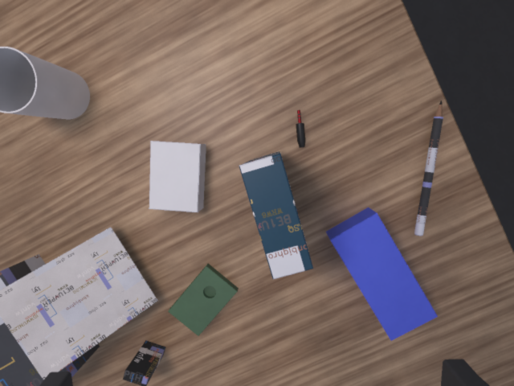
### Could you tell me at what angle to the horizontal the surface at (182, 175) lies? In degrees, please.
About 0 degrees.

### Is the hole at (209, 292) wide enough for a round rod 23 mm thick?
No.

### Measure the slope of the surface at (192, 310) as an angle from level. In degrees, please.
About 0 degrees.

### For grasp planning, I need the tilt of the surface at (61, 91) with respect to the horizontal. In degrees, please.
About 89 degrees.

